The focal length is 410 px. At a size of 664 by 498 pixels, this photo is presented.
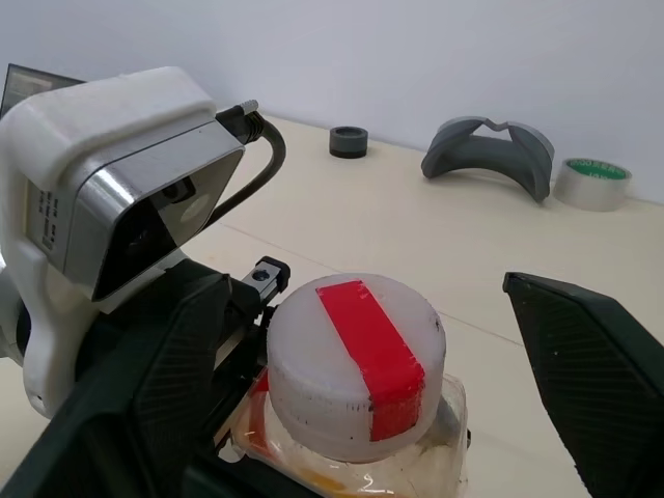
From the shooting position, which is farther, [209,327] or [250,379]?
[250,379]

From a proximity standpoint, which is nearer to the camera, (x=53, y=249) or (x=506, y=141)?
(x=53, y=249)

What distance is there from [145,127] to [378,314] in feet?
0.226

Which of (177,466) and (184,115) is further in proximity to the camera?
(184,115)

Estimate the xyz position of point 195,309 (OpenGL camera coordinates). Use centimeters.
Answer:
(-2.5, -1.1, -7.7)

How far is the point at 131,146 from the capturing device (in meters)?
0.088

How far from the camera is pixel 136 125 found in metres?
0.090

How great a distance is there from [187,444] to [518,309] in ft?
0.249

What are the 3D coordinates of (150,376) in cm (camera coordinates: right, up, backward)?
(-2.6, -1.9, -6.0)

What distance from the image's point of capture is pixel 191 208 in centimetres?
10.8

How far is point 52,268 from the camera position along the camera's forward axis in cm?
10.2

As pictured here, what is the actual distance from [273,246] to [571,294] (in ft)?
1.261

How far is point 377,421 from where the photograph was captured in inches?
3.49

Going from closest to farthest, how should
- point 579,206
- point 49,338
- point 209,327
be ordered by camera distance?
1. point 209,327
2. point 49,338
3. point 579,206

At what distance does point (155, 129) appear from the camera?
0.094 meters

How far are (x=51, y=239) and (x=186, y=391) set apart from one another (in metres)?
0.052

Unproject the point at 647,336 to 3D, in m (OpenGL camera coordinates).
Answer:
(0.053, -0.014, -0.067)

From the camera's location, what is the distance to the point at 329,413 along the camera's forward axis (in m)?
0.088

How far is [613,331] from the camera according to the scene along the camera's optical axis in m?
0.068

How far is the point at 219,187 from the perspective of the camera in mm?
112

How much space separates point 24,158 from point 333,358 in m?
0.075

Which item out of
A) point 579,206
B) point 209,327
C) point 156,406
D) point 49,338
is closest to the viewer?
point 156,406
